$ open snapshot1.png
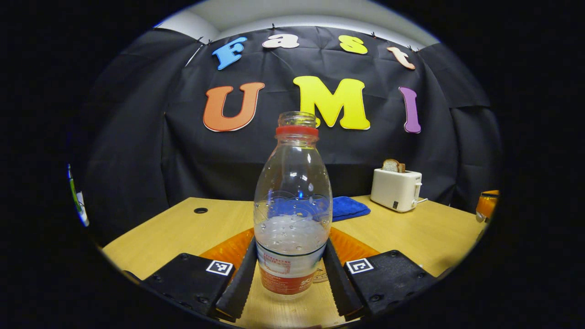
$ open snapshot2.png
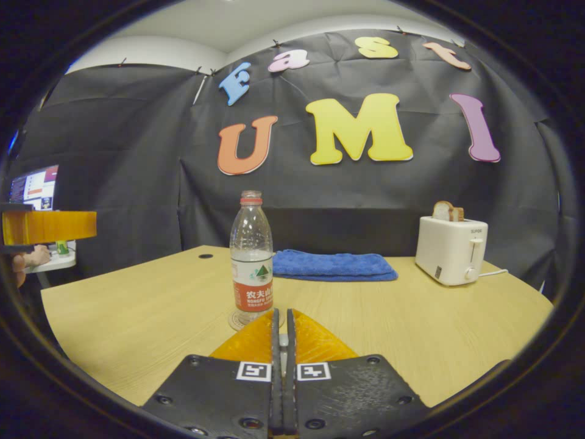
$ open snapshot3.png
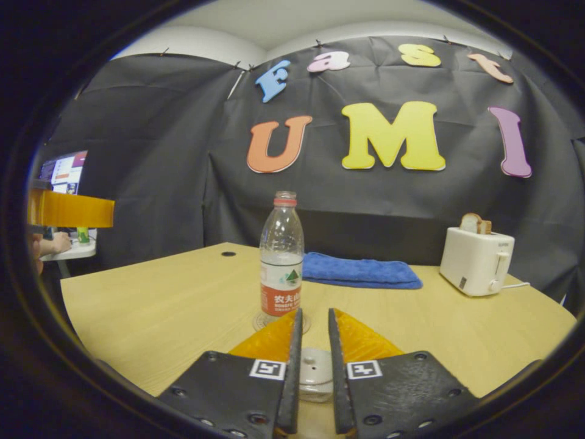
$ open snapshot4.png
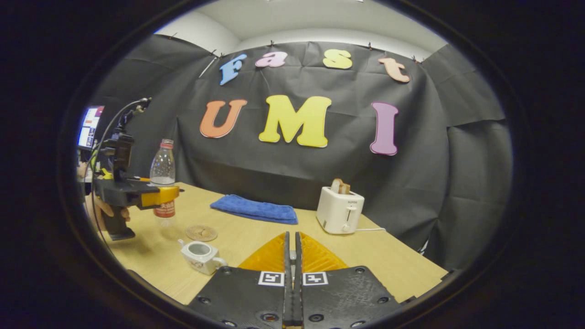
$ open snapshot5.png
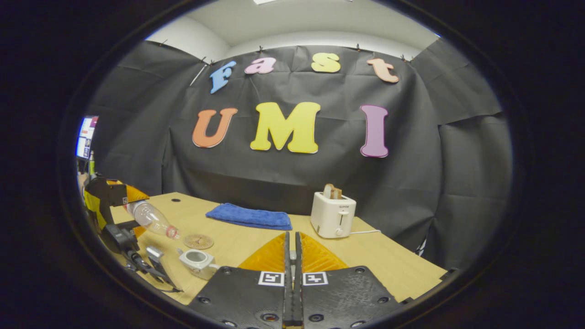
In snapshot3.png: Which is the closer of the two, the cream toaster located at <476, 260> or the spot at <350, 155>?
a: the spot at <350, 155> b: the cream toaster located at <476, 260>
b
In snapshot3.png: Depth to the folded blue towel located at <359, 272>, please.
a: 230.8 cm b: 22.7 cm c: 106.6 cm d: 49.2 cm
d
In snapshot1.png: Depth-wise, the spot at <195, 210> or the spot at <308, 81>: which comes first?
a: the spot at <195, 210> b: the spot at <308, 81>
a
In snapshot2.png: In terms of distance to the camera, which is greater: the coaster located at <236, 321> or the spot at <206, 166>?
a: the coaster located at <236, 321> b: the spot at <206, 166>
b
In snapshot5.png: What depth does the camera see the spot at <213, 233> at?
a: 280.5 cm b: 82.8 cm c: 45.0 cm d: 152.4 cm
c
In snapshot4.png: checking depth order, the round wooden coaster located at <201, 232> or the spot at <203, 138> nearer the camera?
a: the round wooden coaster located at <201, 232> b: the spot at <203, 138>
a
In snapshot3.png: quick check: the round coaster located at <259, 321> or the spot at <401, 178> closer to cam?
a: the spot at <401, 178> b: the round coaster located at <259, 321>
b
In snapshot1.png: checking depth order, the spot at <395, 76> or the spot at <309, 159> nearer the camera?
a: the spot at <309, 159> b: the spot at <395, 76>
a
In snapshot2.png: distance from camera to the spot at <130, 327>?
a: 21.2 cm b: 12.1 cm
a
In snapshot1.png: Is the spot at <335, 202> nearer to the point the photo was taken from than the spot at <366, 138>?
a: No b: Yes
b
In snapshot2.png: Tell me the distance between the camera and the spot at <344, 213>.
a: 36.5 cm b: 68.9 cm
b
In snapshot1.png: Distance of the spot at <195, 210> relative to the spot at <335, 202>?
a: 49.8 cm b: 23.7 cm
a
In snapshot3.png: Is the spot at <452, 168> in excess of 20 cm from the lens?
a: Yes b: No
a
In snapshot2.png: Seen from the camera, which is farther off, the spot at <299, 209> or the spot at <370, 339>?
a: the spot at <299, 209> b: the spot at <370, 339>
a
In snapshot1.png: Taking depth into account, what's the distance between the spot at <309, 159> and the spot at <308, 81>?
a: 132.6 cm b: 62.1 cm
b
